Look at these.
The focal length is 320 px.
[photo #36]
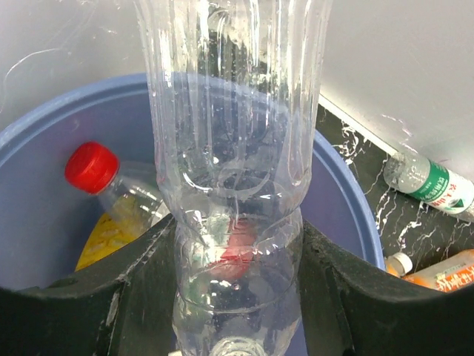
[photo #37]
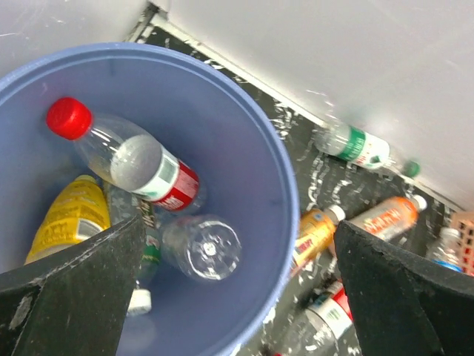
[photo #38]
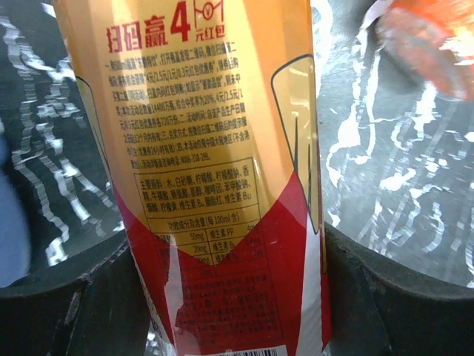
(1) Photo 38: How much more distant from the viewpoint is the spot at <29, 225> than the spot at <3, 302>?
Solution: about 19.4 centimeters
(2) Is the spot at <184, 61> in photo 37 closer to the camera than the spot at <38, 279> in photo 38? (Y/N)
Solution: N
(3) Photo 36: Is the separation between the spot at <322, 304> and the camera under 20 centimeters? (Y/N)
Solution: Y
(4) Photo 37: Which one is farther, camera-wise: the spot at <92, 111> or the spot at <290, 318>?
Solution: the spot at <290, 318>
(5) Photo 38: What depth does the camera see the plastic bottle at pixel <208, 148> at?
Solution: about 7.8 centimeters
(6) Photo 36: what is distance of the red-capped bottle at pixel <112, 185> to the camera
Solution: about 21.4 centimeters
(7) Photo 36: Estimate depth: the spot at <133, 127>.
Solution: about 21.8 centimeters
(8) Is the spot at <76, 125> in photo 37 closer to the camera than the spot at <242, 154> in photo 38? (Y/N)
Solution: N
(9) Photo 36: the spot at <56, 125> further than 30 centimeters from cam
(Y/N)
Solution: N
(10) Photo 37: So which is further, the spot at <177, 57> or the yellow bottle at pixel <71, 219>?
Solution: the yellow bottle at pixel <71, 219>
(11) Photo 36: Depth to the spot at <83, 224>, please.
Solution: about 31.3 centimeters
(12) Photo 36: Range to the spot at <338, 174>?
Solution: about 20.0 centimeters
